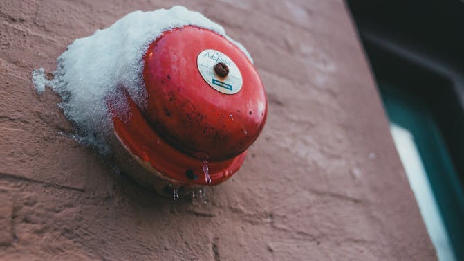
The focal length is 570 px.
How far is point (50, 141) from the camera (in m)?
0.581
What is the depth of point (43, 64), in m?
0.623
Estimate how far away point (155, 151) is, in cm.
56.3
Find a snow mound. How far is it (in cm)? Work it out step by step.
Position in the image: (113, 68)
Opposite edges: (61, 108), (187, 10)
Apparent size = √((187 - 61)² + (108 - 10)²) = 160 px
Physical size ≈ 17.0 cm
Distance = focal length × physical size / apparent size = 570 × 17.0 / 160 = 60.6 cm
